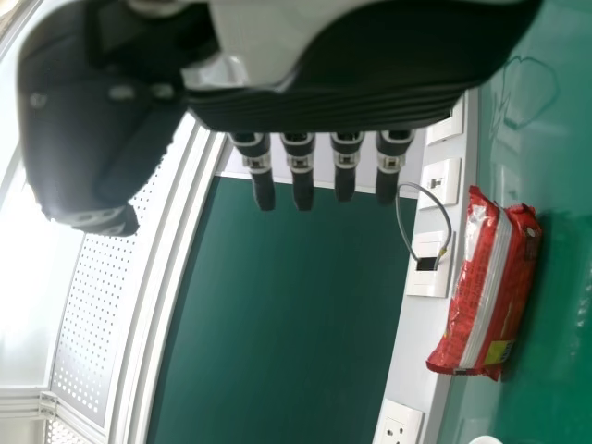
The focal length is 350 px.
Which one is closer up, the spot at pixel (503, 312) or the spot at pixel (437, 384)?

spot at pixel (503, 312)

Which one is closer up, the spot at pixel (193, 367) or the spot at pixel (475, 214)?

spot at pixel (475, 214)

Which one is closer up, the spot at pixel (152, 354) or the spot at pixel (504, 250)?

spot at pixel (504, 250)

Need depth of the spot at pixel (450, 244) from the camera. Use cm. Number only.

50.1

